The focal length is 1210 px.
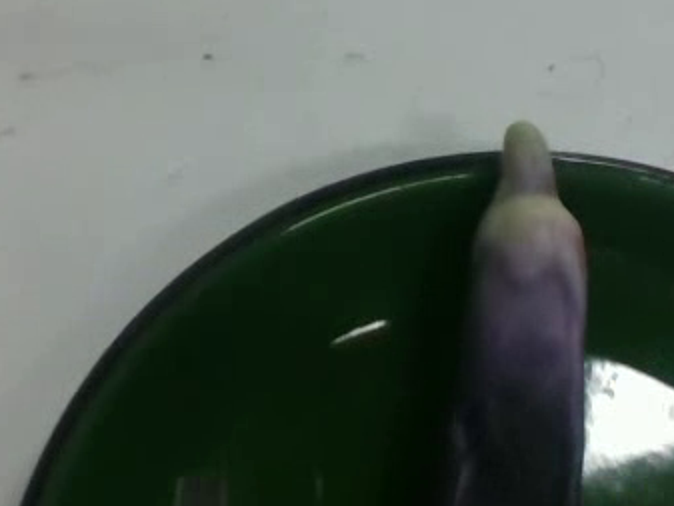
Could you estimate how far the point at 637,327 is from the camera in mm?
283

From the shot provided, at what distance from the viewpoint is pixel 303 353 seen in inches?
11.00

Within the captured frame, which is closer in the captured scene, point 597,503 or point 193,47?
point 597,503

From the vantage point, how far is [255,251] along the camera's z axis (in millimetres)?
275

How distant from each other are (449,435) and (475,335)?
0.072 feet

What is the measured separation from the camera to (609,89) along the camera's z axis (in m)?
0.315

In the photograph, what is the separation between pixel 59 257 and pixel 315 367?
70mm

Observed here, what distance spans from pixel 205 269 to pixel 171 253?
2.6 cm

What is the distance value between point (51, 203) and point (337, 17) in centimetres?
9.0

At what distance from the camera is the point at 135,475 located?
263mm

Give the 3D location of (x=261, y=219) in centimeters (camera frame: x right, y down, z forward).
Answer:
(-1.8, -0.8, 28.1)

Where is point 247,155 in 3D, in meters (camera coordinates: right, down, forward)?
(-0.023, -0.025, 0.307)

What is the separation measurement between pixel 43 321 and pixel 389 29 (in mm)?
118

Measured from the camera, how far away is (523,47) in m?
0.320

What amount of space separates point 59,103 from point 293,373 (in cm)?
9.7

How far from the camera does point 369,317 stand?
283mm

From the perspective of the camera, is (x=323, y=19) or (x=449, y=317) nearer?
(x=449, y=317)

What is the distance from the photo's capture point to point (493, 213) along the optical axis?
10.56 inches

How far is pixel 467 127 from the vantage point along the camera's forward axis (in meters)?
0.310

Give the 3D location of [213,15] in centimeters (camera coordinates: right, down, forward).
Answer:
(-3.3, -6.4, 32.3)

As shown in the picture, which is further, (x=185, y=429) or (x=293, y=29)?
(x=293, y=29)
